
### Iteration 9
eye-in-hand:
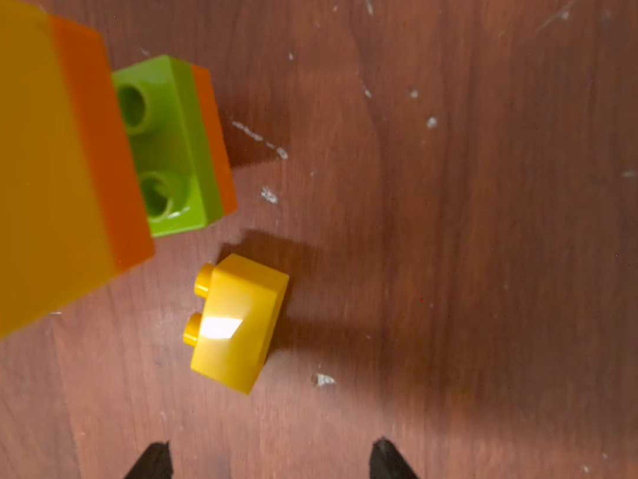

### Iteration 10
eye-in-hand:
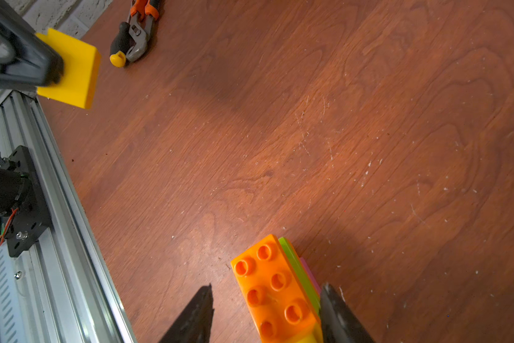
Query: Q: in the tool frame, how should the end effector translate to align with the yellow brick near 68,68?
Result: 13.3 centimeters left, then 8.9 centimeters up.
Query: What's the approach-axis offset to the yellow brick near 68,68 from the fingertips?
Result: 9.0 centimeters.
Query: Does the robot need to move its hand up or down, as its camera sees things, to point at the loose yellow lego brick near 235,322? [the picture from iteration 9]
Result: Up.
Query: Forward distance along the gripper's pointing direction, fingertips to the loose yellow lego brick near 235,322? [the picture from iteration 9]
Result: 2.2 centimeters.
